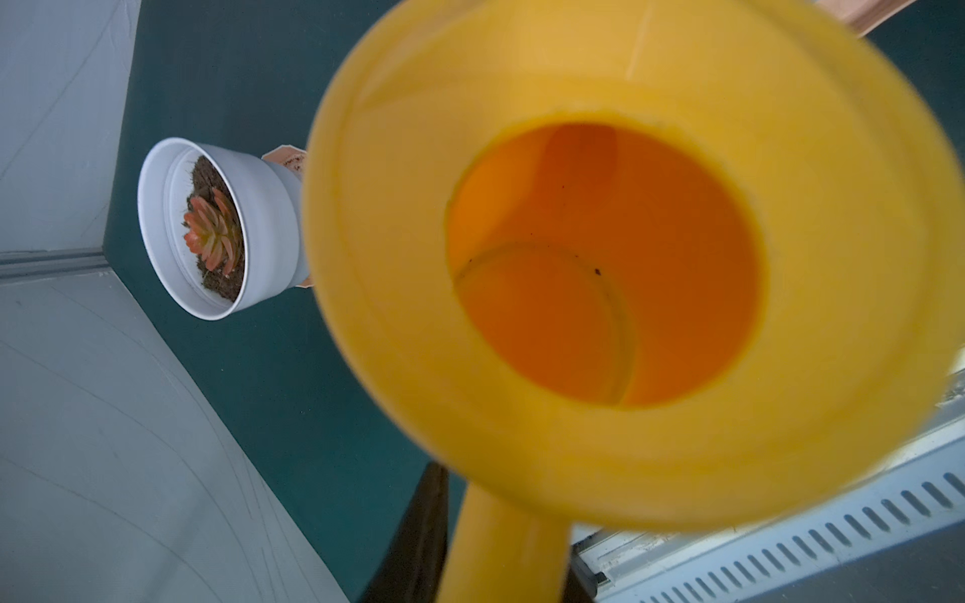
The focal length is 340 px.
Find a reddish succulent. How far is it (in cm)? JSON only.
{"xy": [212, 239], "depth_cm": 26.5}
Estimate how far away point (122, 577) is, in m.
0.397
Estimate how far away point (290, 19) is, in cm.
32.9
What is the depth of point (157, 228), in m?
0.285
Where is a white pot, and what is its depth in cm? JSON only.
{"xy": [263, 185], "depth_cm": 25.6}
